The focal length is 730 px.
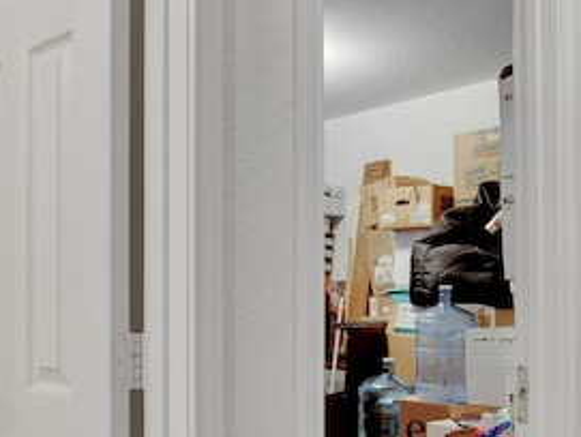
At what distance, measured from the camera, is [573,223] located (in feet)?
6.11

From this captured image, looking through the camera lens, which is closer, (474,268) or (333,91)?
(474,268)

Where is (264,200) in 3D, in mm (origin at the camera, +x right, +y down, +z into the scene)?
(-43, -27, 1207)

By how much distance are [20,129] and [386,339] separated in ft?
9.65

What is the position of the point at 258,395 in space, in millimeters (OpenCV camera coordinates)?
(-53, 292, 1169)

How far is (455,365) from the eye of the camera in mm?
3581

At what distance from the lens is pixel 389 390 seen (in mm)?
3700

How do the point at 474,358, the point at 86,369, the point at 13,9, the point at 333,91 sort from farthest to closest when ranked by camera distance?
the point at 333,91 > the point at 474,358 > the point at 13,9 > the point at 86,369

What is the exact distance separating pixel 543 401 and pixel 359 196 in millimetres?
3247

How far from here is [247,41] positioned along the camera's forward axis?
1.21 metres

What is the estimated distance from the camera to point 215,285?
1.11 metres

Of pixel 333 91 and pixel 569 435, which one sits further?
pixel 333 91

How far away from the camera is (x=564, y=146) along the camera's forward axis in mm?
1863

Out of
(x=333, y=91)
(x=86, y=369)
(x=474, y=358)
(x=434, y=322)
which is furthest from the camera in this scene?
(x=333, y=91)

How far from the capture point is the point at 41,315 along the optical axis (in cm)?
131

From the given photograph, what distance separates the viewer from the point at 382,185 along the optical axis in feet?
15.2

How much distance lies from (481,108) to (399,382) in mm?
1746

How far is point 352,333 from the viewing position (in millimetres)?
3929

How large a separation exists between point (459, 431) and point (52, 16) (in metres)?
1.81

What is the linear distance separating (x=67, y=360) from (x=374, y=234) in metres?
3.56

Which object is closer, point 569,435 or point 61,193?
point 61,193

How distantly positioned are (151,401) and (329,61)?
10.3ft

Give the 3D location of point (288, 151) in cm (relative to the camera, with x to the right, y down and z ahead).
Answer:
(0, -11, 125)
